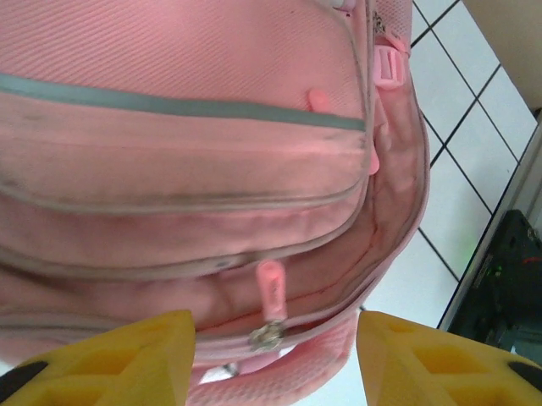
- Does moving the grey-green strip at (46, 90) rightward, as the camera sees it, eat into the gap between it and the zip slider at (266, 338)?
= yes
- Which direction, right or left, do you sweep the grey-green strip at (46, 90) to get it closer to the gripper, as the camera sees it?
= right
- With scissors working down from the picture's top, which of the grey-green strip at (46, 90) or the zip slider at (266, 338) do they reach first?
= the grey-green strip
